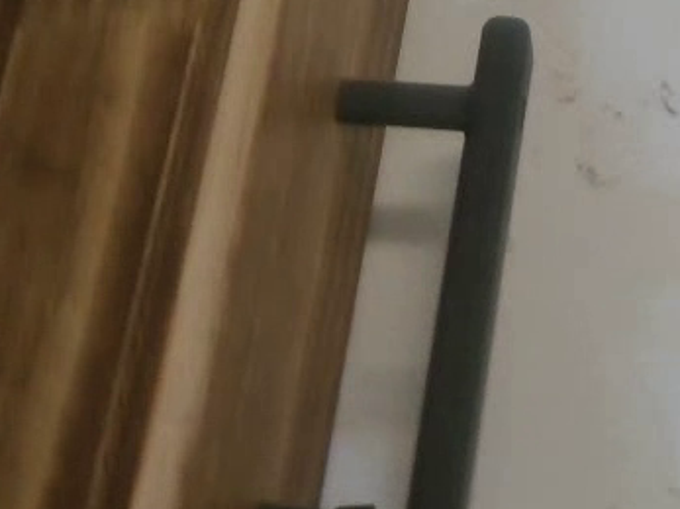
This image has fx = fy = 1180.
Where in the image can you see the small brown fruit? I'd need a view that shows the small brown fruit, and this one doesn't.
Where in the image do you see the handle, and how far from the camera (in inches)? x=459, y=333, 12.8 in
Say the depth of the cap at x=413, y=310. I can't tell, because I don't see any cap.
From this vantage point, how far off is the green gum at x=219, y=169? I can't spot any green gum.
